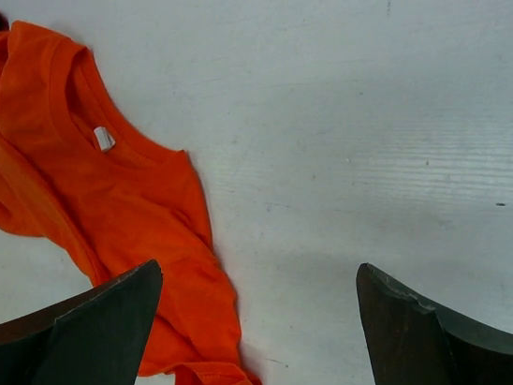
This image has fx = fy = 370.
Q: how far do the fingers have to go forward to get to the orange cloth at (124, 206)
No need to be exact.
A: 0.18m forward.
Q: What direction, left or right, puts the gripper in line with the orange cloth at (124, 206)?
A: Looks like left.
